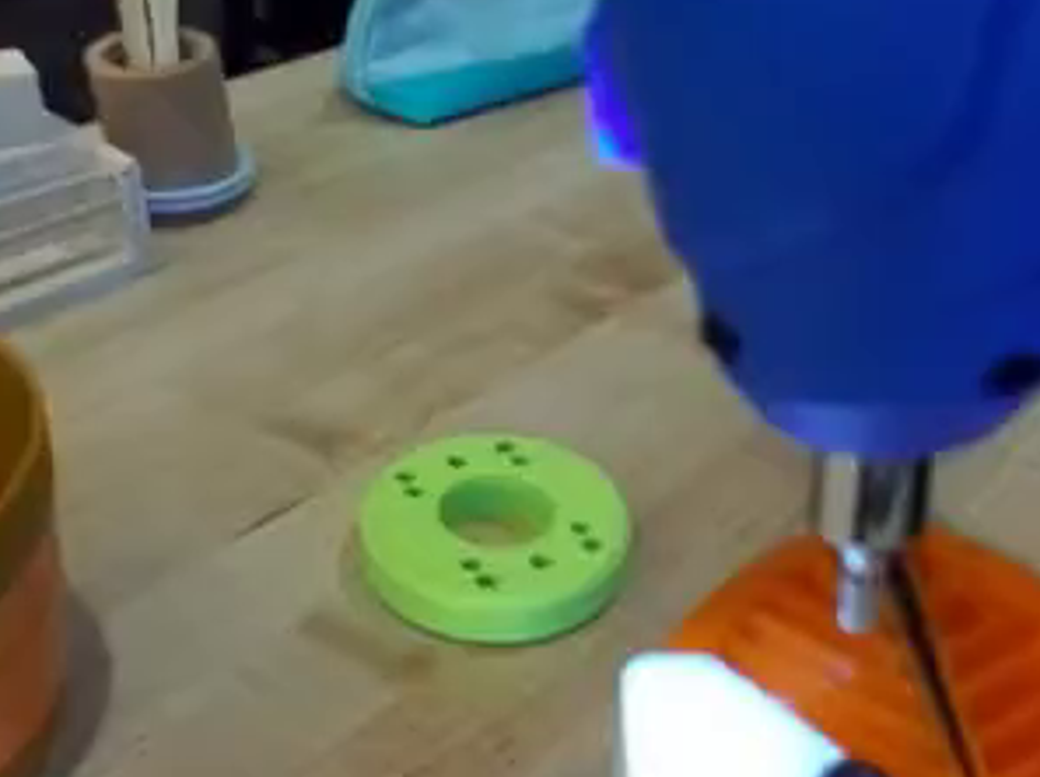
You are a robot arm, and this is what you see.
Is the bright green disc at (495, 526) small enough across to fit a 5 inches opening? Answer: Yep.
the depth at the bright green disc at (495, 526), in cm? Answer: 43.1 centimeters.
